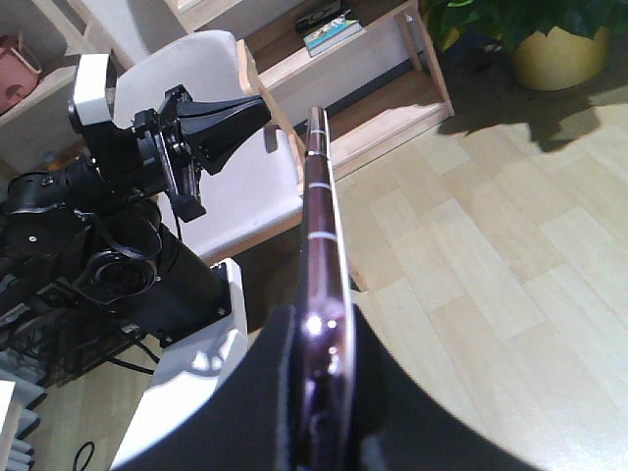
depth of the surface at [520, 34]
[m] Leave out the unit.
1.35
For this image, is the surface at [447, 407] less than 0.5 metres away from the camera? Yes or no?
No
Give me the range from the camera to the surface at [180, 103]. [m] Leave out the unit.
0.42
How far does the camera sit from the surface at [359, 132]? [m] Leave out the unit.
1.89
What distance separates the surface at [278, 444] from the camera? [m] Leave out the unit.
0.06
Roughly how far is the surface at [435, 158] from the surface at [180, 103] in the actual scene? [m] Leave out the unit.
1.40
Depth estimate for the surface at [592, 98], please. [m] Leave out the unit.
1.56
